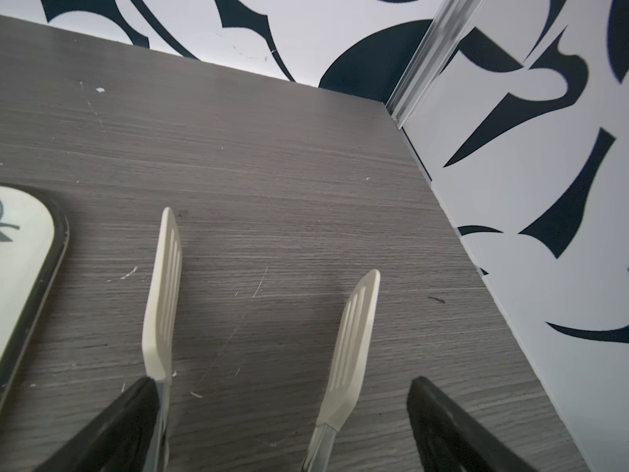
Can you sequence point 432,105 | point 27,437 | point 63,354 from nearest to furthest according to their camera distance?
point 27,437, point 63,354, point 432,105

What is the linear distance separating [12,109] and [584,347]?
0.568m

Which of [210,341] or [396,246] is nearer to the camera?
[210,341]

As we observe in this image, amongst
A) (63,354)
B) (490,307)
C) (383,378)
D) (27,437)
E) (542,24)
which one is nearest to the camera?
(27,437)

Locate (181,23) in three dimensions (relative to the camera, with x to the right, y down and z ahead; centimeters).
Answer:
(-18.3, -27.3, 34.8)

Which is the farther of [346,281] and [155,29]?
[155,29]

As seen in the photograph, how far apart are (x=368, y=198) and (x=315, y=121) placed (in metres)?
0.135

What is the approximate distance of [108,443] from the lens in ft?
0.186

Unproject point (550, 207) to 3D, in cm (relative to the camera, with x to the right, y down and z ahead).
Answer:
(24.7, -2.8, 31.2)

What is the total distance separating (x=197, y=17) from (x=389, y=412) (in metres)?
0.472

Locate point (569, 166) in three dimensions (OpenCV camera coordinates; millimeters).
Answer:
(255, -66, 302)

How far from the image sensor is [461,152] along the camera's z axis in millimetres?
408

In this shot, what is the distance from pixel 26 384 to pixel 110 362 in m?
0.038

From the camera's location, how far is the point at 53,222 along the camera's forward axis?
154mm

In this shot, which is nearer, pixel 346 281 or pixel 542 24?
pixel 346 281

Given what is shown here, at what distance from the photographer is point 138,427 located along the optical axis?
0.228 feet

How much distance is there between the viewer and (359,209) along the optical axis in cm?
29.4

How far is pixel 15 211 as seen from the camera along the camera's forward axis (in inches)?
6.09

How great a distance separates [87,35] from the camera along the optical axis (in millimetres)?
302

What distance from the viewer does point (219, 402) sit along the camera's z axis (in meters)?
0.150

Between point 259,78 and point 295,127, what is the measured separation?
0.108 meters

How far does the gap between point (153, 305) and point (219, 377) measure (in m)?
0.070

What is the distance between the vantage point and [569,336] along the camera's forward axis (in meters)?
0.293
